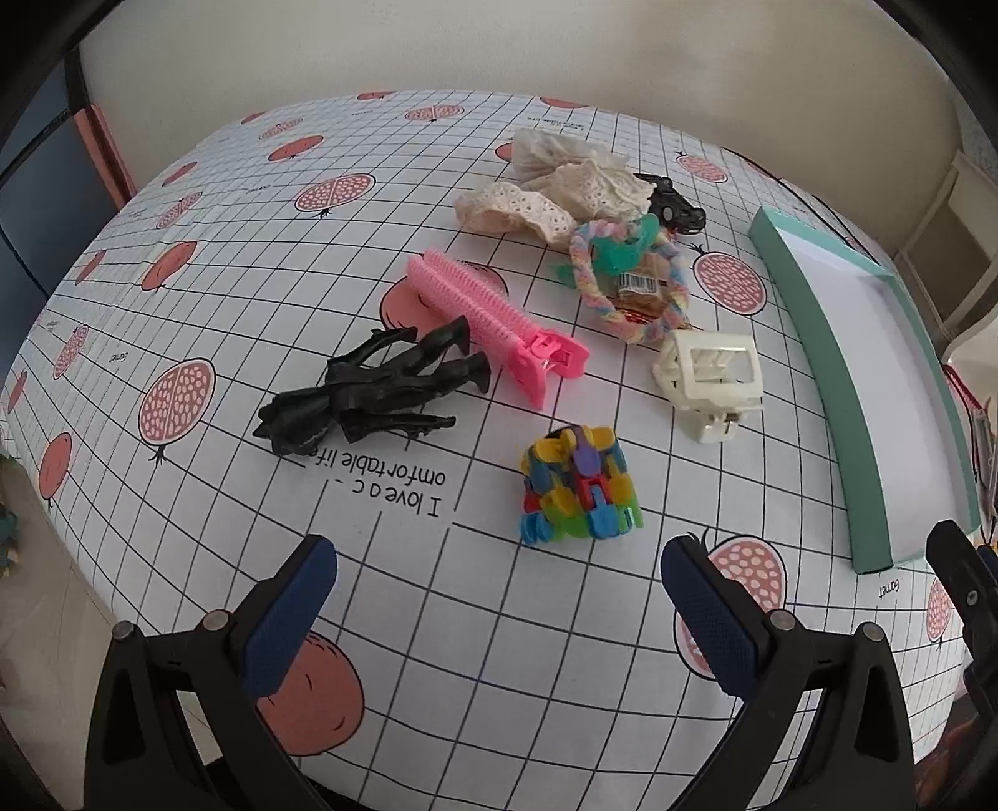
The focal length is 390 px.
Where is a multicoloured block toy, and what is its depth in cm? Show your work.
Location: (577, 483)
Opposite edges: (574, 426), (582, 537)
Span in pixels = √((582 - 574)² + (537 - 426)²) = 111 px
True span ≈ 3.9 cm
Distance from the camera = focal length · true span / span in pixels = 390 · 3.9 / 111 = 13.7 cm
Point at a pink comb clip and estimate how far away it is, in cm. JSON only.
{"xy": [511, 339], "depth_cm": 16.3}
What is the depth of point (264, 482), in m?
0.157
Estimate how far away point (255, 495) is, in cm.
15.4
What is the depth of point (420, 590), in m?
0.141
